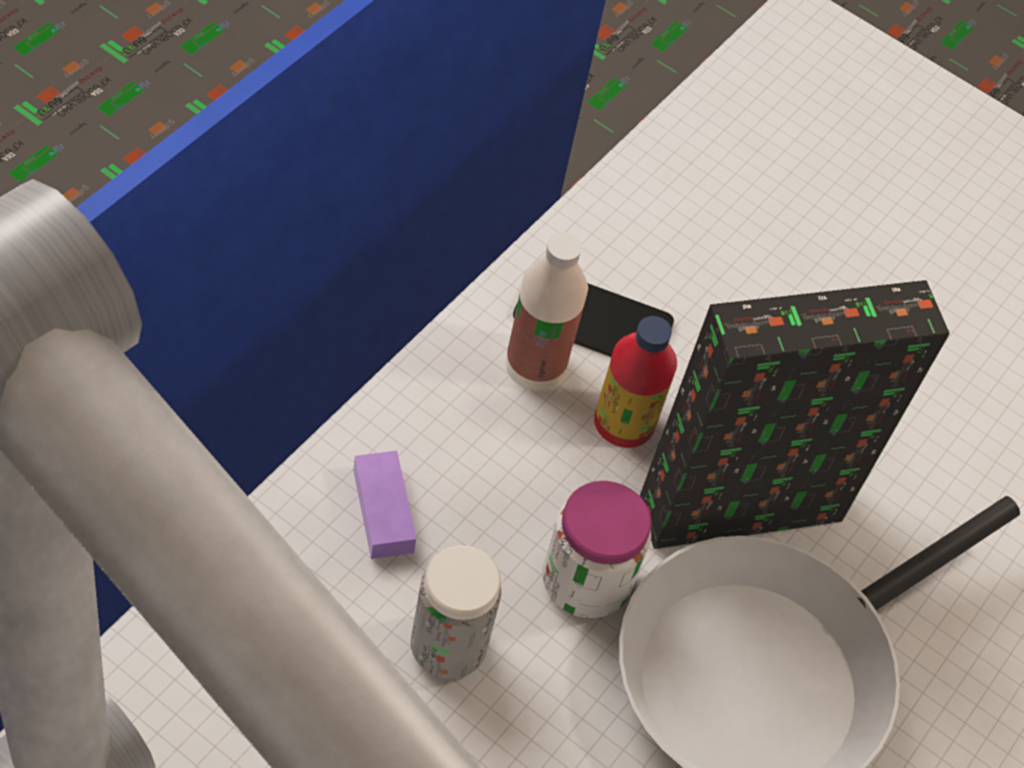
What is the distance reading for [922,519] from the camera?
5.280ft

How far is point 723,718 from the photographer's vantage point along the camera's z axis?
4.813 ft

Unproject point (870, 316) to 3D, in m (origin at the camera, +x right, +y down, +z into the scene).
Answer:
(0.279, -0.052, 1.349)

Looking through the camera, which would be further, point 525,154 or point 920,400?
point 525,154

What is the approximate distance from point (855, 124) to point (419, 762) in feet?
4.32

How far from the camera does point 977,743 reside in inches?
58.60

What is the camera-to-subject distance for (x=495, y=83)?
2092mm

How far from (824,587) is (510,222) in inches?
40.93

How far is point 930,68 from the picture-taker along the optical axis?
1948mm

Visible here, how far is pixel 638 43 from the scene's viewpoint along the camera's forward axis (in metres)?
3.20

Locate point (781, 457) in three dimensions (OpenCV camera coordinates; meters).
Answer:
(0.227, 0.062, 1.461)

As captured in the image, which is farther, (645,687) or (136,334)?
(645,687)

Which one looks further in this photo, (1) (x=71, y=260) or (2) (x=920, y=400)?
(2) (x=920, y=400)

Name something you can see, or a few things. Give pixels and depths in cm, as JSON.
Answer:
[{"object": "box", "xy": [788, 409], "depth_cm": 139.4}, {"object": "bottle", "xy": [547, 315], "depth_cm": 153.8}]

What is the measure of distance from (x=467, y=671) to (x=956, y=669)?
1.426ft

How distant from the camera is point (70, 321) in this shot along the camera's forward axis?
733 millimetres

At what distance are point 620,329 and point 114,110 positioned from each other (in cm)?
154.7

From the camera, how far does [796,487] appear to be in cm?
151.5
